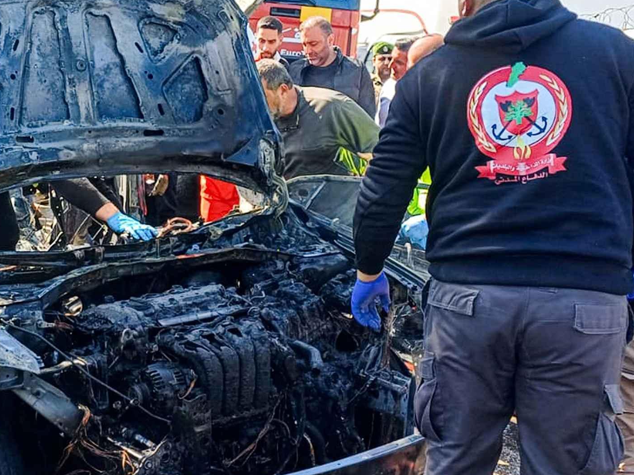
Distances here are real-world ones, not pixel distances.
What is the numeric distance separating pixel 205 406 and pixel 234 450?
9.8 inches

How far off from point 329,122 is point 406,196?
232cm

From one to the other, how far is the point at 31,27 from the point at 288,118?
1.77m

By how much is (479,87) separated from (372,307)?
0.94 metres

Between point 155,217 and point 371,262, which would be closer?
point 371,262

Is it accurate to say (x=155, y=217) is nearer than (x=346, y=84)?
Yes

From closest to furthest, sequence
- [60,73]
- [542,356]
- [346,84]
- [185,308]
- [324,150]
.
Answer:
[542,356]
[185,308]
[60,73]
[324,150]
[346,84]

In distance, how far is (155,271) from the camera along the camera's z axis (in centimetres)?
338

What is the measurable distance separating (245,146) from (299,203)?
1.29 ft

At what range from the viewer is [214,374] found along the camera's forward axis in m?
2.85

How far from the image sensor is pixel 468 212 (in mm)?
2591

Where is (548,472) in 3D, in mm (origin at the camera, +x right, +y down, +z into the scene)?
(615, 636, 2556)

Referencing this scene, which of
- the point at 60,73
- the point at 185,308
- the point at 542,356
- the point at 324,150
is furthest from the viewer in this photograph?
the point at 324,150

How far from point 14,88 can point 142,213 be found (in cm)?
122

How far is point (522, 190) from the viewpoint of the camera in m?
2.52

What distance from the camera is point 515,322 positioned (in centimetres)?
248

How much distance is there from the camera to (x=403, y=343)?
3378 mm

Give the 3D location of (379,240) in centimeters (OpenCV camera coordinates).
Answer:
(18, 1, 281)

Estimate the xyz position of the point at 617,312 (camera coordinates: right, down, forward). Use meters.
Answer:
(0.78, 0.20, 2.54)

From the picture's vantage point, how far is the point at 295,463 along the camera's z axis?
3099 mm

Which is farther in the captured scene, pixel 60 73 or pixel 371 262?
pixel 60 73

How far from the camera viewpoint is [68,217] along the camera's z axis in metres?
4.75

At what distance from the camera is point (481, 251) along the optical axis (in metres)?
2.53
